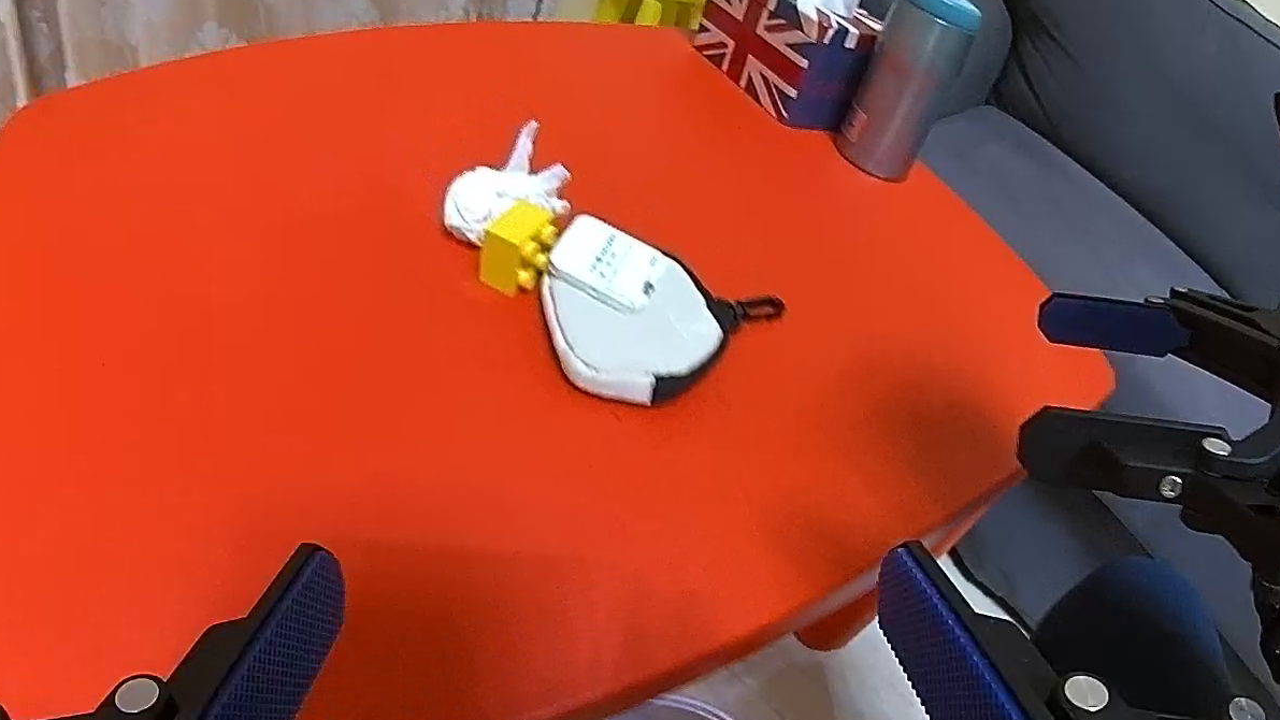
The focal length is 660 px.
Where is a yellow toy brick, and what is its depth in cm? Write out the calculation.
Location: (517, 243)
Edges: (500, 291), (531, 204)
Size in pixels = sqrt((531 - 500)^2 + (291 - 204)^2) = 92 px
True size: about 4.2 cm
Distance = focal length * true size / size in pixels = 660 * 4.2 / 92 = 30.1 cm
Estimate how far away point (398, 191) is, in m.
0.336
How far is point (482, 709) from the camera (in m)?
0.178
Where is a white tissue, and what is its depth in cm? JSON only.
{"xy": [482, 195], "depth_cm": 29.9}
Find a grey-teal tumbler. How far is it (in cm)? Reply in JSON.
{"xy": [929, 29], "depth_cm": 38.2}
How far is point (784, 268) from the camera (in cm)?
36.0
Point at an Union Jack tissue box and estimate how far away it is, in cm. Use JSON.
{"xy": [797, 58], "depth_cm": 45.7}
